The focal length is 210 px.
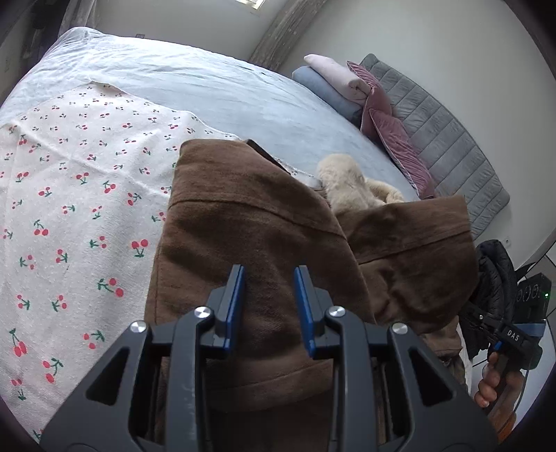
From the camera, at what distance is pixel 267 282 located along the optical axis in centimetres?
10.8

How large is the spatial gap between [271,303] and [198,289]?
0.121 feet

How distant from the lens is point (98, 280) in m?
0.100

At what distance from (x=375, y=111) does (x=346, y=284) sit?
1415 mm

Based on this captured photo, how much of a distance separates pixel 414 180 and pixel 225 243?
1.321 metres

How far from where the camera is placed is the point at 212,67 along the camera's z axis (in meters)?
0.546

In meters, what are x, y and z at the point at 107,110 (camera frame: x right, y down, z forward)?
(-0.219, -0.148, 0.197)

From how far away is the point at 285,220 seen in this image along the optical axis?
0.129 metres

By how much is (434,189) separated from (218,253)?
164.9cm

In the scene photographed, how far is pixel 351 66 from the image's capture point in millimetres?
1133

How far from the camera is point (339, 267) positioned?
132 mm

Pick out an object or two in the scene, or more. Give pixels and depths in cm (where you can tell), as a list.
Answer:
- brown fleece-lined coat (250, 223): 11.7 cm
- white cherry-print sheet (76, 167)
- pale blue sheet (222, 90): 42.9 cm

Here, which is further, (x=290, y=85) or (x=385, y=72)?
(x=385, y=72)

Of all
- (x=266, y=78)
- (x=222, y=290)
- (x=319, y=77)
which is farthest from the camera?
(x=319, y=77)

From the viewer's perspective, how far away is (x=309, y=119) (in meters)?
0.636

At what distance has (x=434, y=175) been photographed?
1.234 metres

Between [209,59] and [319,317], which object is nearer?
[319,317]

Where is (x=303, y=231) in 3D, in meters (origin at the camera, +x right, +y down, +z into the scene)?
(0.021, 0.007, 0.132)
